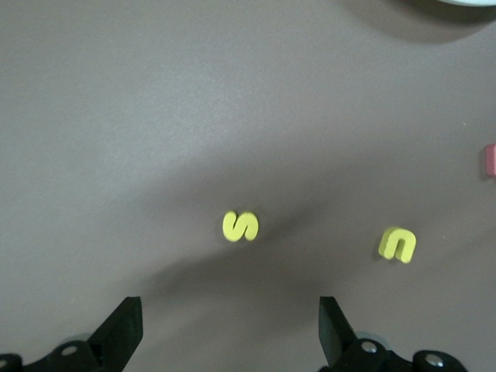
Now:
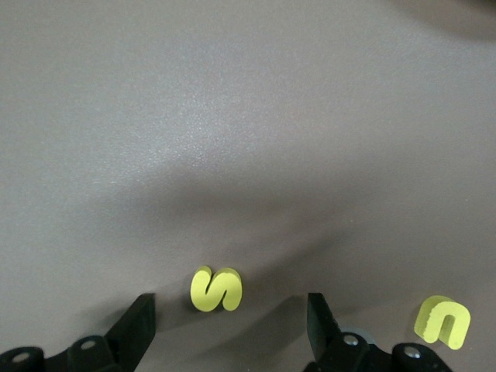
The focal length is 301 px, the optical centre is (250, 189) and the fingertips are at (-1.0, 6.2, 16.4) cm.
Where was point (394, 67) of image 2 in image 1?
[359, 65]
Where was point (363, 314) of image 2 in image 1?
[343, 242]
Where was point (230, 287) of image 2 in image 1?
[250, 222]
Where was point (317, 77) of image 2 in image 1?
[306, 73]
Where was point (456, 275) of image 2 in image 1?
[406, 211]
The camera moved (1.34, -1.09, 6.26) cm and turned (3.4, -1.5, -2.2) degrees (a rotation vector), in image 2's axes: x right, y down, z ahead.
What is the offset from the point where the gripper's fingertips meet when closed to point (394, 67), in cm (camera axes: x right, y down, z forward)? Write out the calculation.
Match in image 1: (359, 65)
Lens distortion: small
With the camera's turn undone = (359, 65) rotated by (-3.4, 1.5, 2.2) degrees = (370, 89)
Disparity in x = 370 - 394 = -24 px
Pixels from centre = 370 - 250 = 120 px
Depth = (focal length * move right - pixels from centre * move ahead) / disparity = (301 * 1.34 - 120 * 6.26) / (-24) = (403.34 - 751.2) / (-24) = -347.86 / (-24) = 14.5 cm
Right of the camera = (x - centre x) * depth / focal length = (394 - 250) * 14.5 / 301 = 6.9 cm
Down from the camera = (y - centre y) * depth / focal length = (67 - 189) * 14.5 / 301 = -5.9 cm
Offset = (right, down, depth) - fingertips = (6.9, -5.9, 14.5) - (-1.0, 6.2, 16.4) = (7.9, -12.1, -1.9) cm
Between the fingers? no
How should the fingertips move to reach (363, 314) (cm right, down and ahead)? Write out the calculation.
Match in image 1: (343, 242)
Lens distortion: small
With the camera's turn undone = (343, 242) rotated by (-3.4, 1.5, 2.2) degrees = (350, 265)
Disparity in y = 265 - 314 = -49 px
Pixels from centre = 265 - 189 = 76 px
Depth = (focal length * move down - pixels from centre * move ahead) / disparity = (301 * (-1.09) - 76 * 6.26) / (-49) = (-328.09 - 475.76) / (-49) = -803.85 / (-49) = 16.4 cm
Right of the camera = (x - centre x) * depth / focal length = (363 - 250) * 16.4 / 301 = 6.2 cm
Down from the camera = (y - centre y) * depth / focal length = (314 - 189) * 16.4 / 301 = 6.8 cm
Offset = (right, down, depth) - fingertips = (6.2, 6.8, 16.4) - (-1.0, 6.2, 16.4) = (7.2, 0.6, 0.0) cm
Between the fingers? no
